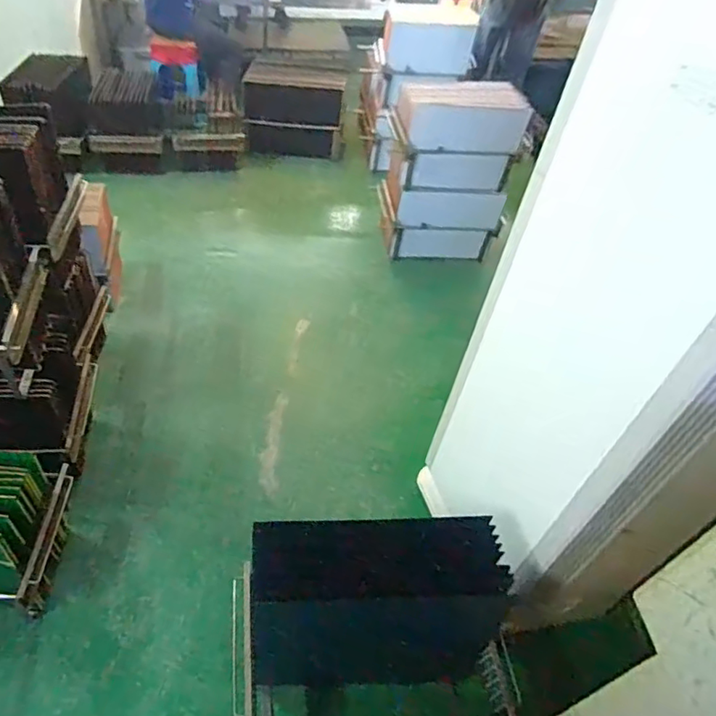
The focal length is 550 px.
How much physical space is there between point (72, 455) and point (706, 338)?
5.174 feet

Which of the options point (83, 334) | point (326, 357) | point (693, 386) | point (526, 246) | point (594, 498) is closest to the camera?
point (693, 386)

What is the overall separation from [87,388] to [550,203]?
1466 millimetres

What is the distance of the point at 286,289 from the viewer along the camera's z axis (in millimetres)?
2946

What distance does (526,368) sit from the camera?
4.570ft

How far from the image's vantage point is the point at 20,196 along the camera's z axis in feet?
5.300

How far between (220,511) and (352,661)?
657 millimetres

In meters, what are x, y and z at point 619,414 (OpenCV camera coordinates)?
(0.470, 0.117, 1.114)

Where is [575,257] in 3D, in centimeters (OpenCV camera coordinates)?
(41.1, -18.5, 121.1)

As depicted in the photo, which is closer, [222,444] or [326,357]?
[222,444]

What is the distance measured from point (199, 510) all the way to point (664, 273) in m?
1.405

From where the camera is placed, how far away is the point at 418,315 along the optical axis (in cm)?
279.1

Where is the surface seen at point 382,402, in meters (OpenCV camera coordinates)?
(0.080, 0.203, 2.332)

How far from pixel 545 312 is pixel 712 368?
40.7 centimetres

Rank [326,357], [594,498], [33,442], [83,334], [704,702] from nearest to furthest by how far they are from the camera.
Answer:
[704,702] → [594,498] → [33,442] → [83,334] → [326,357]

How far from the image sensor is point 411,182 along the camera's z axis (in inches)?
111.71

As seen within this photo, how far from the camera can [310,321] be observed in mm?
2672

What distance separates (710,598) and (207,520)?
53.70 inches

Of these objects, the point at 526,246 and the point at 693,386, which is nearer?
the point at 693,386

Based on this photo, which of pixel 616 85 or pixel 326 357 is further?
pixel 326 357

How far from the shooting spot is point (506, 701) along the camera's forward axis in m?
1.267

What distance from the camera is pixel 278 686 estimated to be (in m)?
1.292

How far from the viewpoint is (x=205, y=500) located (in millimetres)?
1772
